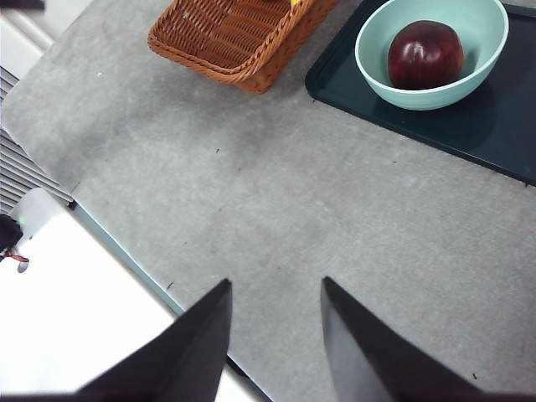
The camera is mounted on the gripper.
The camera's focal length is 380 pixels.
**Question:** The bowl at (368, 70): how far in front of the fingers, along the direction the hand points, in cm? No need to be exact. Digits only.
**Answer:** 26

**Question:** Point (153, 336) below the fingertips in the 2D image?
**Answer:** yes

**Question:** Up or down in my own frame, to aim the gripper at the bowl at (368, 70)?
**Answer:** up

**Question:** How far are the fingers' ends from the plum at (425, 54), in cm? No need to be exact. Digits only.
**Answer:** 27

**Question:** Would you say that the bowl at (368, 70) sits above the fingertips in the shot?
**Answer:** yes

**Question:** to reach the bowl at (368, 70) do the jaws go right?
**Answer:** yes

